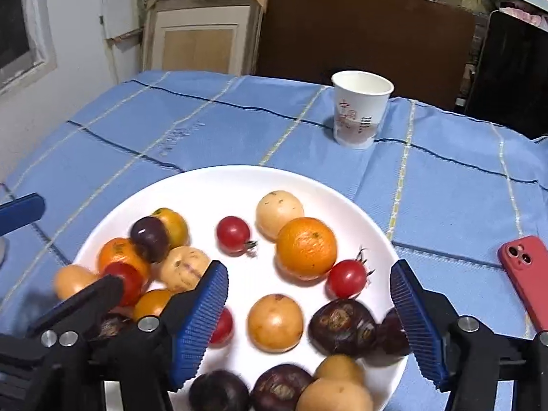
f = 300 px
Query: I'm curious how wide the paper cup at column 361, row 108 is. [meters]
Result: I'd say 0.062 m.
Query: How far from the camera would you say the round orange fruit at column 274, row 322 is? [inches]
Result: Roughly 6.7 in.
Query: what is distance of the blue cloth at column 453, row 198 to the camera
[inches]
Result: About 12.4 in.
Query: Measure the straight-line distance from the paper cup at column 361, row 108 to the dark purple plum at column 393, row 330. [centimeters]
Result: Roughly 24.3 cm in a straight line.
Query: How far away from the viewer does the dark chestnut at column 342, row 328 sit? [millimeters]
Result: Roughly 174 mm.
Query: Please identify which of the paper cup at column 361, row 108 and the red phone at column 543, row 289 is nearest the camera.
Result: The red phone.
